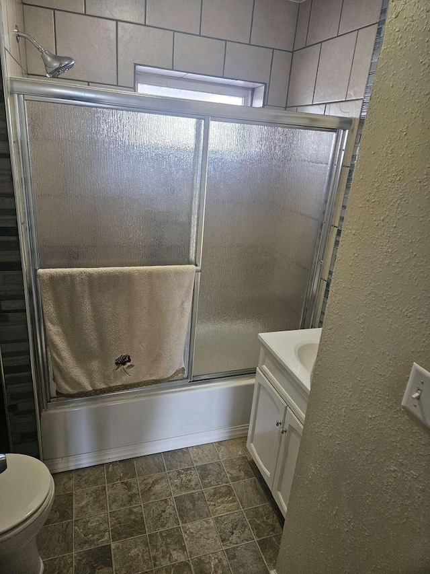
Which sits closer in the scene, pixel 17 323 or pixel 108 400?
pixel 17 323

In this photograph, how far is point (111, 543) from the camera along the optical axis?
151 cm

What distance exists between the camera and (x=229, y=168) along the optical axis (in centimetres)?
163

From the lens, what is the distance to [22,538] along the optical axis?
3.94 feet

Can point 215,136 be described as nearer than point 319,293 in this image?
Yes

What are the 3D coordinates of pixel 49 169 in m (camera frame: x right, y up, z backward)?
(-0.60, 0.43, -1.40)

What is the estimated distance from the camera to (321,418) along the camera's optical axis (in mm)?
1012

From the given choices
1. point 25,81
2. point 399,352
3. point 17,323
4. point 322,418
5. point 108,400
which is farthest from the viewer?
point 108,400

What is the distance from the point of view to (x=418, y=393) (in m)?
0.69

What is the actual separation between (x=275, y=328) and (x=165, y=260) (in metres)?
0.72

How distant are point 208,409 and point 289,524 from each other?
836mm

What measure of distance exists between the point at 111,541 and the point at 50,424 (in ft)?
1.80

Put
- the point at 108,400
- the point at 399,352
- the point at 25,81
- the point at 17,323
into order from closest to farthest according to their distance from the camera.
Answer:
the point at 399,352, the point at 25,81, the point at 17,323, the point at 108,400

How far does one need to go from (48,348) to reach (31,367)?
0.31ft

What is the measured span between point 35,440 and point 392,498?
1510 millimetres

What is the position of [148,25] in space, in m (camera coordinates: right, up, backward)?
(-0.33, 1.30, -1.92)

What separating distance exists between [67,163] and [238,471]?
1.58 meters

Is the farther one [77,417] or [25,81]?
[77,417]

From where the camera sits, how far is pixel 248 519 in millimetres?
1656

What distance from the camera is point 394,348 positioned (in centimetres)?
75

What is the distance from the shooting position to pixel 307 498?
1.10m

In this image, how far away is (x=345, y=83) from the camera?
1.76 meters

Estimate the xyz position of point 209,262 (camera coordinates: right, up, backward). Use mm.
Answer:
(-23, 112, -1743)
